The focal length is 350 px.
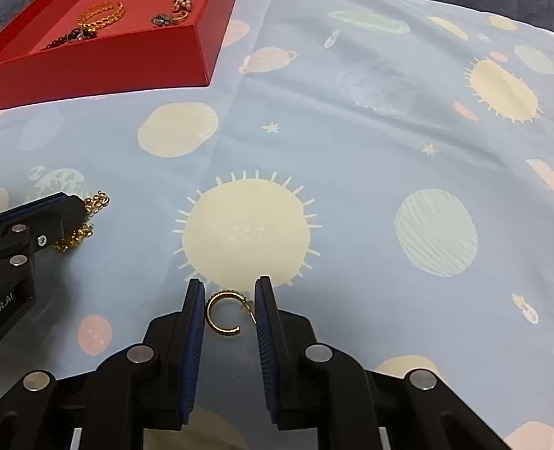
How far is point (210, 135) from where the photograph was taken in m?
0.195

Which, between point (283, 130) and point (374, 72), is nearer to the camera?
point (283, 130)

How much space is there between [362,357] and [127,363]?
0.309ft

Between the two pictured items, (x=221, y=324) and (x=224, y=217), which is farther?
(x=224, y=217)

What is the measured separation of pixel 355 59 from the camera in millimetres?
223

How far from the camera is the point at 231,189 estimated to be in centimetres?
17.5

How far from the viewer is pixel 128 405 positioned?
60 millimetres

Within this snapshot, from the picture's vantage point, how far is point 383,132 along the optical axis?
0.189 metres

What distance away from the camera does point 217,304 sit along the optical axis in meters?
0.145

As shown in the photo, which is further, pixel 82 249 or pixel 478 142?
pixel 478 142

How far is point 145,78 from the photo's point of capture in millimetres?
212

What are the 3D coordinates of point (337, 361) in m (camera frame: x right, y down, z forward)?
(0.016, 0.034, 0.080)

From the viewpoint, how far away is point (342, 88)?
20.9cm

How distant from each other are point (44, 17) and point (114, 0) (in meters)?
0.092

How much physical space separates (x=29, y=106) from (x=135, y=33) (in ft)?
0.434

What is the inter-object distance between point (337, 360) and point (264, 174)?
0.384 feet

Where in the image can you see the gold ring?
[222, 314]

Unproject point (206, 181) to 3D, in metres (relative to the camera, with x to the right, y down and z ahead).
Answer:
(-0.037, -0.023, 0.178)
